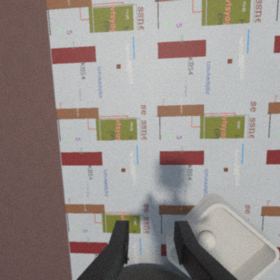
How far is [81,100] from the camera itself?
0.363m

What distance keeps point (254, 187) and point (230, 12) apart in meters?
0.277

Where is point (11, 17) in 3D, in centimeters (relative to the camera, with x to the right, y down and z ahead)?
(-70.2, -66.7, 118.3)

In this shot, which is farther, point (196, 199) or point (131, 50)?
point (196, 199)

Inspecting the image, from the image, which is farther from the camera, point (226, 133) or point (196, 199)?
point (196, 199)

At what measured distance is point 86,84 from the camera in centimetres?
35.8

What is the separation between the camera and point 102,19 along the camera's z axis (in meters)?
0.338

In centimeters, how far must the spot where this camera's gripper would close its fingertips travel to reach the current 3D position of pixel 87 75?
28.4

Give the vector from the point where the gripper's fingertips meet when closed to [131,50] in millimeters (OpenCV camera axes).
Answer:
(-20, -201, 198)

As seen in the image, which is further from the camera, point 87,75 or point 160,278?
point 160,278

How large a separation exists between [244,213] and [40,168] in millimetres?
1234

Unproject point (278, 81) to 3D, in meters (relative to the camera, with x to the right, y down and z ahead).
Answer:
(0.212, -0.090, 0.332)

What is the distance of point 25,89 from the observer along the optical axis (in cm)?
124.4

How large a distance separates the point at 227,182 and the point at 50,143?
1146 mm

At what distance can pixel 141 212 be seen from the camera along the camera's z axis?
38.8 centimetres

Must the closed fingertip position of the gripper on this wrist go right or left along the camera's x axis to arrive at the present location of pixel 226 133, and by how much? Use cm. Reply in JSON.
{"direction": "right", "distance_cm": 13.2}

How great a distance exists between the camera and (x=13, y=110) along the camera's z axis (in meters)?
1.272

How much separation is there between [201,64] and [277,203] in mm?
263

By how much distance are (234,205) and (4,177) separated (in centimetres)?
140.7

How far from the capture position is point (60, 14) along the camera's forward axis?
0.343 meters

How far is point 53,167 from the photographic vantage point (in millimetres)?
1310

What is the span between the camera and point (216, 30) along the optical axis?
327 mm

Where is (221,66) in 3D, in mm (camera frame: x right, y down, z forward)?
(126, -114, 335)

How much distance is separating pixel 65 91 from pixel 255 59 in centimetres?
30.5

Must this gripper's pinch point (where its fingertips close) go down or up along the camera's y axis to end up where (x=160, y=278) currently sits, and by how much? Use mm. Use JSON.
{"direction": "down", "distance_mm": 191}
